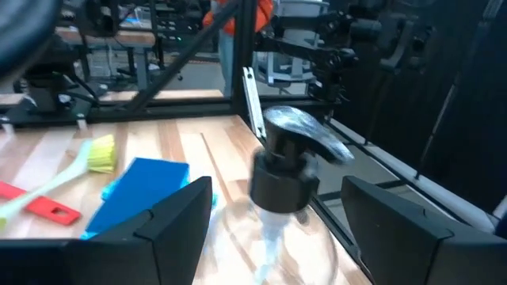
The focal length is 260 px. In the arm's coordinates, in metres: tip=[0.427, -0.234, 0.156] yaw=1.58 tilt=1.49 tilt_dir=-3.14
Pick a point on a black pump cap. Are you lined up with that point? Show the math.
Black pump cap: at (287, 168)
Where the gripper would land, going straight down: (278, 189)
Gap right in the image ≈ 0.003 m
Gap up in the image ≈ 0.000 m
Image right, in the arm's axes = (cos(yaw), sin(yaw)) = (cos(1.58), sin(1.58)) = (-0.009, 1.000)
Image up, in the arm's axes = (-sin(yaw), cos(yaw)) = (-1.000, -0.009)
Move = gap right × image right + gap up × image up = 0.003 × (-0.009, 1.000) + 0.000 × (-1.000, -0.009) = (0.000, 0.003) m
New position = tip + move = (0.427, -0.234) + (0.000, 0.003) = (0.427, -0.231) m
Length of the move = √(0.000² + 0.003²) = 0.003 m
Lined up (within 0.02 m)? 0.003 < 0.02, so yes
